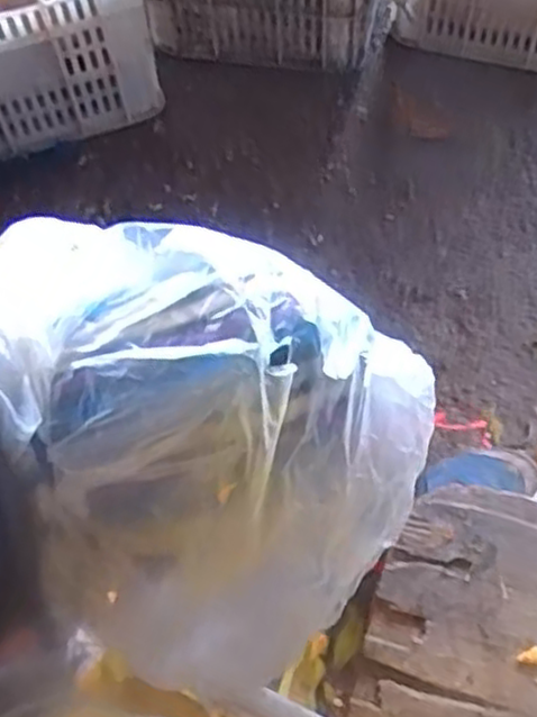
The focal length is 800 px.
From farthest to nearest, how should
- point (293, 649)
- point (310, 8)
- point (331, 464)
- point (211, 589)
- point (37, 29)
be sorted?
point (310, 8) > point (37, 29) > point (293, 649) > point (211, 589) > point (331, 464)

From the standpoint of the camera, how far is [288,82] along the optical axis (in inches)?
44.68

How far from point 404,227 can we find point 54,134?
0.49 m

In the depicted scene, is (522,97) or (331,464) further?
(522,97)

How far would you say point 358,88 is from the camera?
1128 mm

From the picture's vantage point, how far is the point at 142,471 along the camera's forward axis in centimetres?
39.8

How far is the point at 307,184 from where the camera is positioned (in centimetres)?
110.0

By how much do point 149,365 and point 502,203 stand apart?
766 mm

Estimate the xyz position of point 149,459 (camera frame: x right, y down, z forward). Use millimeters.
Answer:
(-58, 49, 399)

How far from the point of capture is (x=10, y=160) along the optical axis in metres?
1.09

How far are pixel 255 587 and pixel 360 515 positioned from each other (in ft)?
0.24

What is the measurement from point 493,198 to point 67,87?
57.5 cm

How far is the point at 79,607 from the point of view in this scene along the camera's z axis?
0.43 meters

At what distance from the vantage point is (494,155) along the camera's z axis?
1.07 m

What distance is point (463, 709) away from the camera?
16.71 inches

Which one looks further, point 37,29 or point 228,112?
point 228,112

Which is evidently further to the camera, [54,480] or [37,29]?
[37,29]

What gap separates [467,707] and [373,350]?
7.58 inches

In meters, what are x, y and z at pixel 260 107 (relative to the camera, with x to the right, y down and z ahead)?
(-0.012, -0.364, 1.139)

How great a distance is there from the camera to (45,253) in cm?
49.1

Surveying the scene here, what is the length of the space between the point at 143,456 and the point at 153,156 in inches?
31.05

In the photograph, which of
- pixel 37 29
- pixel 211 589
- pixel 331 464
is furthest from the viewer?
pixel 37 29

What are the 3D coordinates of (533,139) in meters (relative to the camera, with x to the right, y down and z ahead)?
(0.366, -0.303, 1.078)
